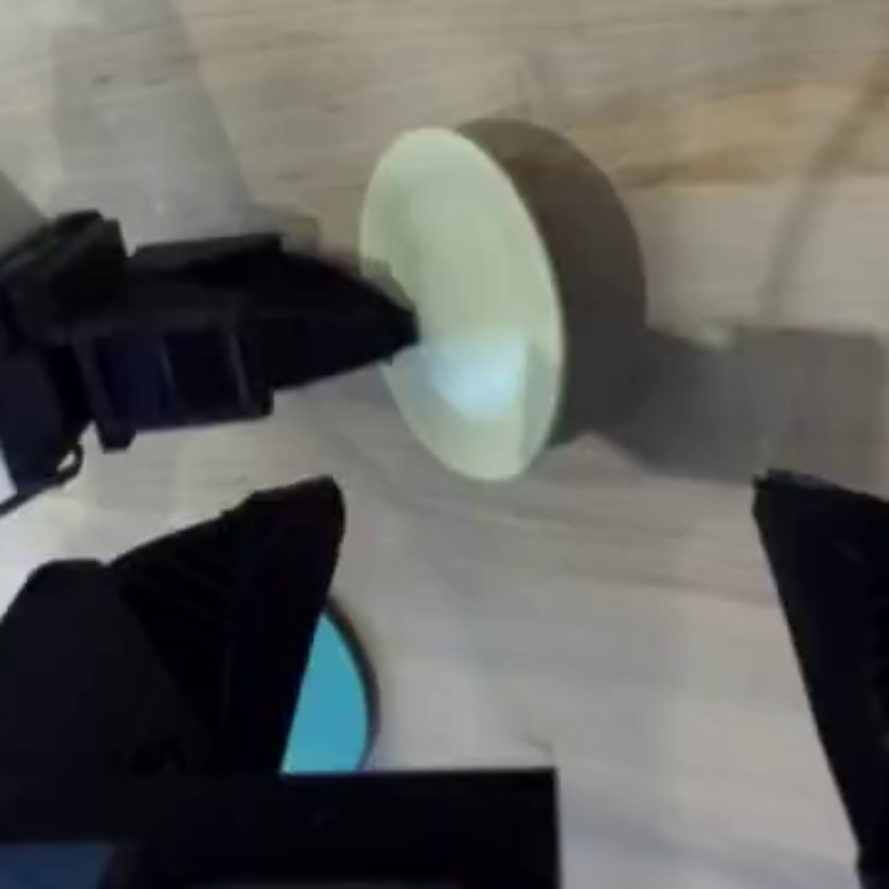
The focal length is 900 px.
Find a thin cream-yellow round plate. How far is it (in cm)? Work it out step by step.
Pixel: (450, 235)
Edges: (432, 130), (500, 477)
Size in pixels = sqrt((500 - 432)^2 + (477 - 130)^2) = 354 px
Real size ≈ 11.4 cm
Depth = focal length * real size / size in pixels = 900 * 11.4 / 354 = 29.0 cm
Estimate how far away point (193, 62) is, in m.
0.348
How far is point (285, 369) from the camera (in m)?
0.288
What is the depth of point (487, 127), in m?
0.302
